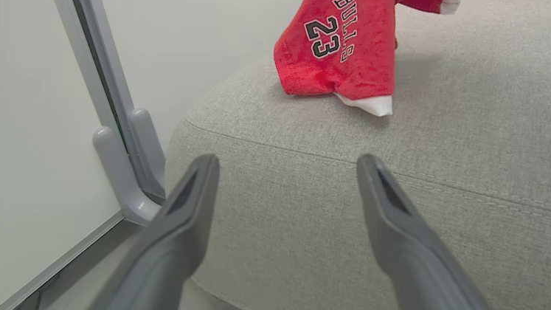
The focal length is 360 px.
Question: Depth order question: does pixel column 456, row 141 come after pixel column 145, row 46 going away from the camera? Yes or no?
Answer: No.

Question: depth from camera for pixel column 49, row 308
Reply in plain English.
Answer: I'd estimate 24.2 in.

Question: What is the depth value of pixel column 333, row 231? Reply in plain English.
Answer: Pixel column 333, row 231 sits about 11.5 in away.

